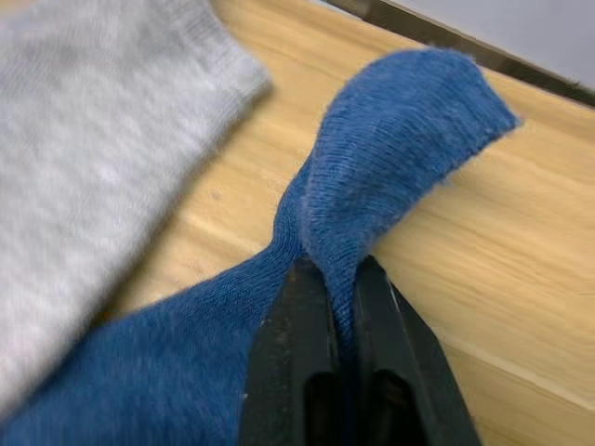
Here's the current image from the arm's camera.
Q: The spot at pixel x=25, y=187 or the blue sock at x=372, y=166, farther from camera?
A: The spot at pixel x=25, y=187 is the more distant one.
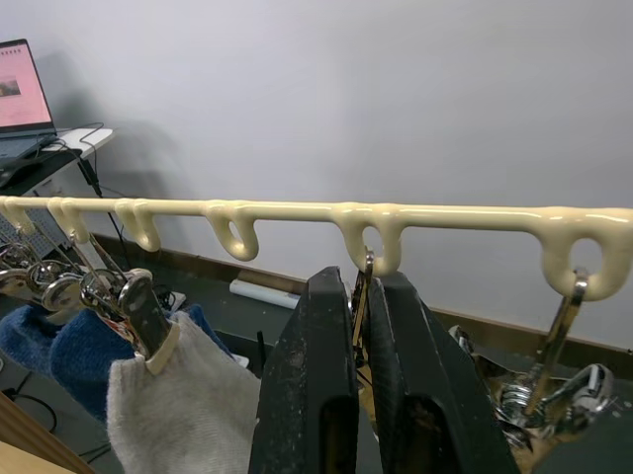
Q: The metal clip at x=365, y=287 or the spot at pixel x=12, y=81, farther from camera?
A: The spot at pixel x=12, y=81 is the more distant one.
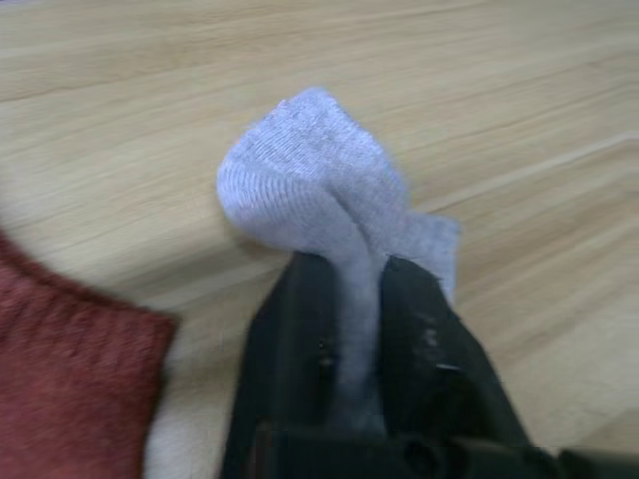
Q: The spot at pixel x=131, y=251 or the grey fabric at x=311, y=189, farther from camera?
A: The spot at pixel x=131, y=251 is the more distant one.
